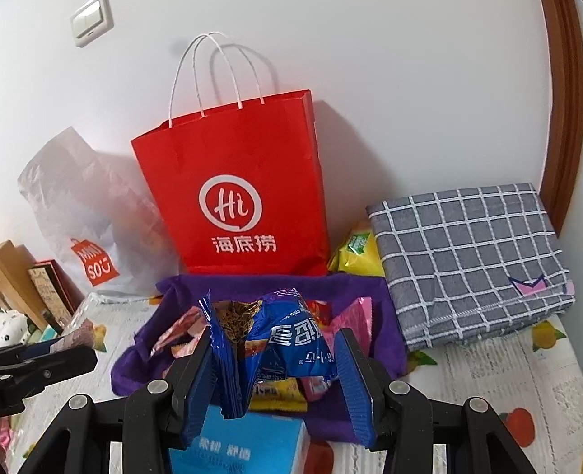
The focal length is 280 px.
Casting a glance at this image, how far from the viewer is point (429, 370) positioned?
272mm

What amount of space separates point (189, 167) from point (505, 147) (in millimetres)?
510

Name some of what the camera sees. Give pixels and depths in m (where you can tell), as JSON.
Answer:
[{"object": "white wall", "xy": [364, 46], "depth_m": 0.320}, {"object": "light switch", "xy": [91, 21]}]

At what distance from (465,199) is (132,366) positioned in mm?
552

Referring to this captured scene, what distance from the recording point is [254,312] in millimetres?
116

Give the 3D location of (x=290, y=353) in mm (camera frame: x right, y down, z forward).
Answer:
(0, 46, 105)

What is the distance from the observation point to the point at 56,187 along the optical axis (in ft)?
0.930

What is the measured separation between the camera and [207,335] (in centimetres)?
10.3

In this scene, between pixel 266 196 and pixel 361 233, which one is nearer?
pixel 266 196

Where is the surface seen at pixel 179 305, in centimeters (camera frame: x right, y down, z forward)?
(-17.8, 10.6, 40.7)

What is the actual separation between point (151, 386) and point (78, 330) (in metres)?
0.150

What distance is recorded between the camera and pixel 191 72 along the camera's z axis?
35.4 cm

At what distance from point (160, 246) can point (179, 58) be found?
1.013 feet

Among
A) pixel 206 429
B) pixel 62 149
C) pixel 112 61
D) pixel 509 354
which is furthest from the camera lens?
pixel 112 61

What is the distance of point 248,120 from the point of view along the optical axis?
0.288m

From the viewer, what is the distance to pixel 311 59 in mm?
340

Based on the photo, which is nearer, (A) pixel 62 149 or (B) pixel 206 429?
(B) pixel 206 429

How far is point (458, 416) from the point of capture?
2.36 inches
